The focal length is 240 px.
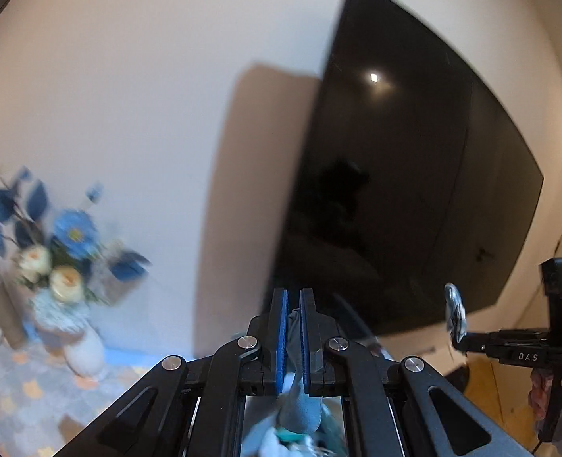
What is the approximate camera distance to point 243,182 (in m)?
0.348

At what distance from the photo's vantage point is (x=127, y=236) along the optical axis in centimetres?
32.4

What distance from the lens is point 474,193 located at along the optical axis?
14.71 inches

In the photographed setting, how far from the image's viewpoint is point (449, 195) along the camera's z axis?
35.0 centimetres

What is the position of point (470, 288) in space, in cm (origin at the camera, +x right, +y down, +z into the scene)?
(53.6, 17.2, 52.3)

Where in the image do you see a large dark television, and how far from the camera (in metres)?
[406,189], 0.316 metres

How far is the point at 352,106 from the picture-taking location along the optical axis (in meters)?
0.256

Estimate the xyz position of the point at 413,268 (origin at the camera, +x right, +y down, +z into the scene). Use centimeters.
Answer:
(23.7, 7.2, 38.7)

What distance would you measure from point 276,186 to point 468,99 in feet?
1.287

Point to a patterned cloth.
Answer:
[21,396]

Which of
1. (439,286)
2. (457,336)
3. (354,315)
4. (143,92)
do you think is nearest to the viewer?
(457,336)

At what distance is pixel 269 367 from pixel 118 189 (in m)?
0.336

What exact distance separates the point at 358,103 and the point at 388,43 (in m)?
0.114

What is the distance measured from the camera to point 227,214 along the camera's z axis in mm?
361

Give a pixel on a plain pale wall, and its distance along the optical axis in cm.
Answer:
(136, 85), 24.5 cm

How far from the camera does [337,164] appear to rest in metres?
0.275

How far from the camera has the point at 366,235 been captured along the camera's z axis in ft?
1.060

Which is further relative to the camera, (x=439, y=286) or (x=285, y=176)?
(x=439, y=286)

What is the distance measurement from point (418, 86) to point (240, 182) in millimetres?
304

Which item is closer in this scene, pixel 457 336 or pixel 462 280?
pixel 457 336
